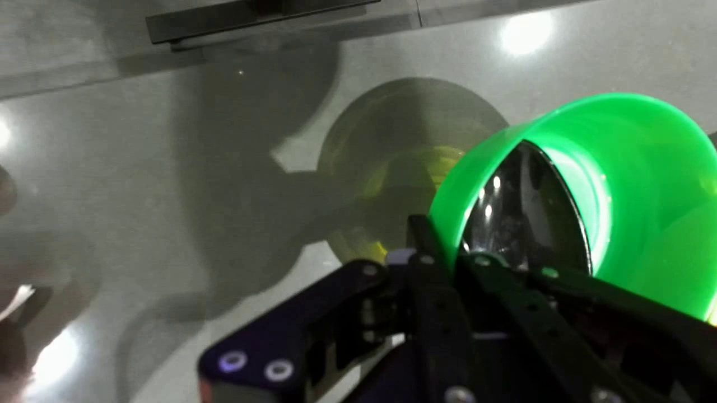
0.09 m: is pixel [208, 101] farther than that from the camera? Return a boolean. true
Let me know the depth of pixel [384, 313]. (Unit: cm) It's 12.2 cm away.
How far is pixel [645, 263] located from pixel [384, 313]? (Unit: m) The distance is about 0.128 m.
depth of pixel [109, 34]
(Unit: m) The depth is 0.221 m.
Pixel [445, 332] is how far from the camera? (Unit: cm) Estimated at 8.8 cm.
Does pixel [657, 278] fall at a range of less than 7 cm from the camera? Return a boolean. false
